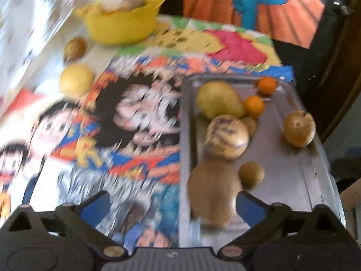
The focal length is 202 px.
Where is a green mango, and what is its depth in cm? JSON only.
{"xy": [218, 99], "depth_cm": 24.8}
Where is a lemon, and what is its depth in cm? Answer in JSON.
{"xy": [76, 79], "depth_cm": 29.0}
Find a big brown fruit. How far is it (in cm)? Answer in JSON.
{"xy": [212, 195], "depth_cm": 17.6}
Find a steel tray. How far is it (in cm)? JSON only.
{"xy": [293, 173], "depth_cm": 23.2}
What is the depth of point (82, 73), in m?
0.29
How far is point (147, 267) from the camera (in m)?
0.05
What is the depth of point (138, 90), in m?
0.32
